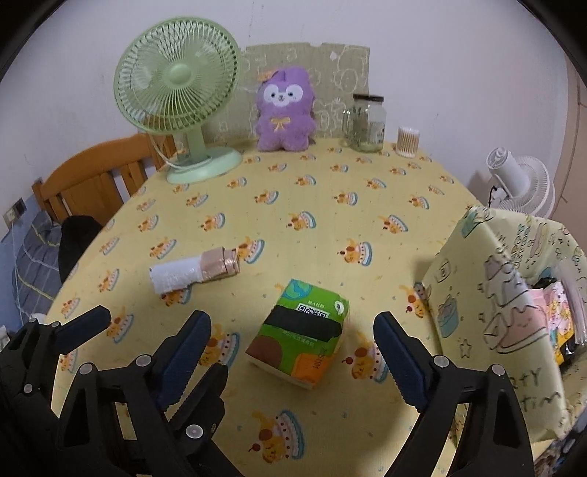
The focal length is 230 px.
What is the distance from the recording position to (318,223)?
10.72 inches

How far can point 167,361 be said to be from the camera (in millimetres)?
67

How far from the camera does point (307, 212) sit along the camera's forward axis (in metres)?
0.291

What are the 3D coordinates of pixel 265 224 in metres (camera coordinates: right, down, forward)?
(-0.033, -0.035, 0.276)

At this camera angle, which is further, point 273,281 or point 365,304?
point 273,281

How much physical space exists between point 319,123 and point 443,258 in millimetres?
523

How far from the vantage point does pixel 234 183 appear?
0.370 metres

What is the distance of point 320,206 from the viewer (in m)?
0.300

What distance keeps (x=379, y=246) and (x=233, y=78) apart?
0.357 m

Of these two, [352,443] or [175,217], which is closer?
[352,443]

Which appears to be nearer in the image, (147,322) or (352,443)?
(352,443)

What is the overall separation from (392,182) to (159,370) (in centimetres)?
39.8

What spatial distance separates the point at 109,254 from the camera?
0.826 feet

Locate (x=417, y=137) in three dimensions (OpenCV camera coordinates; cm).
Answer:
(29.7, -27.4, 42.4)

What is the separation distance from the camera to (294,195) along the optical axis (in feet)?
1.066

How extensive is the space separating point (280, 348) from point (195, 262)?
0.408 feet

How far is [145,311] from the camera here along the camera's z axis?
18.6 cm

